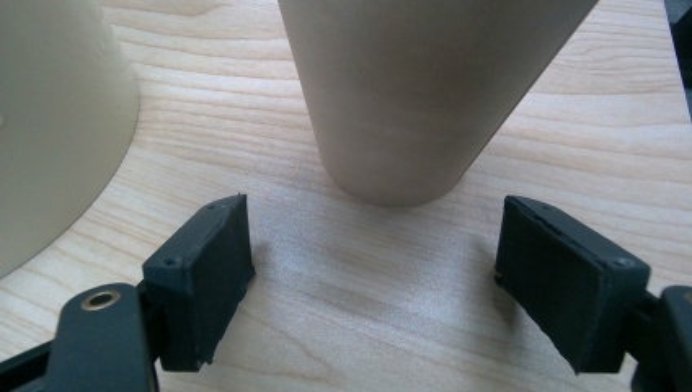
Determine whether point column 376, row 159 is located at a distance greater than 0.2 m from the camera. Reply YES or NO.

NO

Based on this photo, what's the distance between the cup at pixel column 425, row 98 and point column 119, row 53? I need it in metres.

0.122 m

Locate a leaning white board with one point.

can't see any leaning white board

